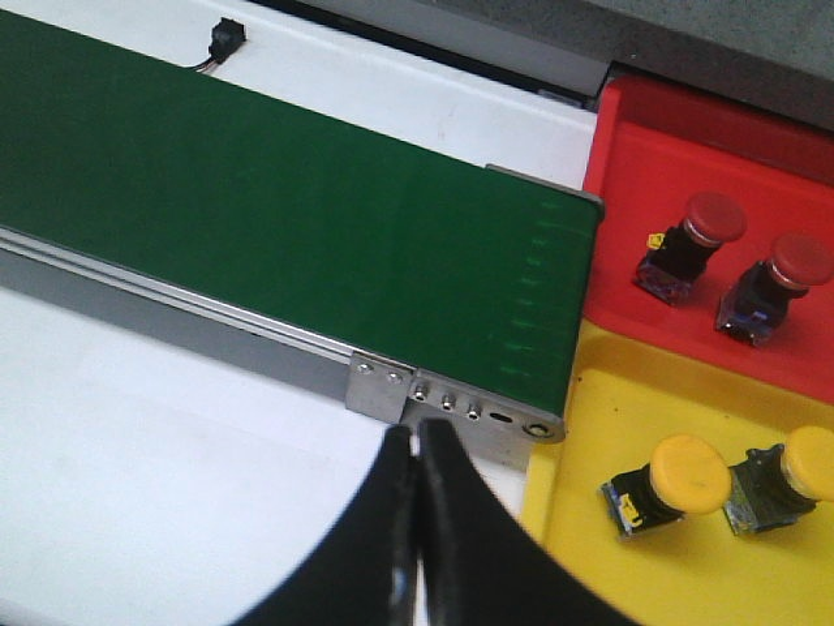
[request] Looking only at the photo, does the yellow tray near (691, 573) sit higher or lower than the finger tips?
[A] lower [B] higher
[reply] A
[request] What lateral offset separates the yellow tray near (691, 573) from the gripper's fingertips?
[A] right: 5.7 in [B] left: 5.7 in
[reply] A
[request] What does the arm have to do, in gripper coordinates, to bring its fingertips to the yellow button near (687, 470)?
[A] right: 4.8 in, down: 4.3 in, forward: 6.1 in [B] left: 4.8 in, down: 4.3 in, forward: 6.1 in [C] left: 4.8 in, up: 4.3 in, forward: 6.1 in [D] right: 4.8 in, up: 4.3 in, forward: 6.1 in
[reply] A
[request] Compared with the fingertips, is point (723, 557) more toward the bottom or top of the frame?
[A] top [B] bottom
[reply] B
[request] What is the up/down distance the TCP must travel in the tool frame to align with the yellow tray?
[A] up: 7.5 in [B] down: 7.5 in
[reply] B
